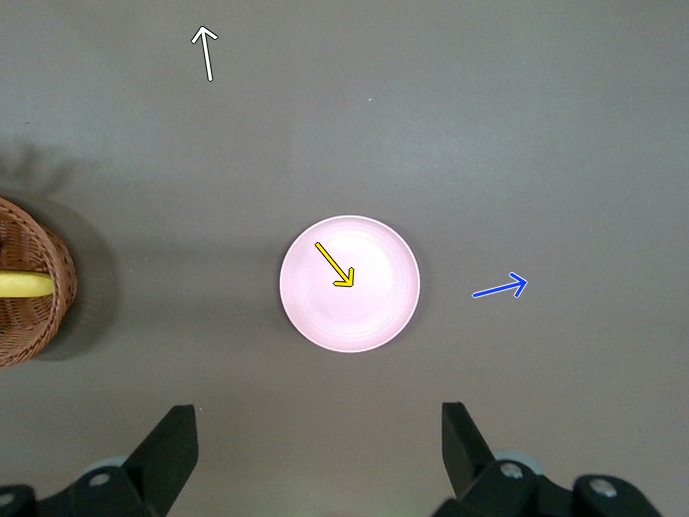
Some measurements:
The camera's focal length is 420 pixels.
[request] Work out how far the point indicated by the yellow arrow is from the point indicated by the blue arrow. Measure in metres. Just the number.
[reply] 0.253
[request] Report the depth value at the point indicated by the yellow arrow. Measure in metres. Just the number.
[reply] 0.599
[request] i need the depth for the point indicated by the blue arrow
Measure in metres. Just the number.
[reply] 0.602
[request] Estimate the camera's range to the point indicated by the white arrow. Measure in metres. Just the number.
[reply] 0.555
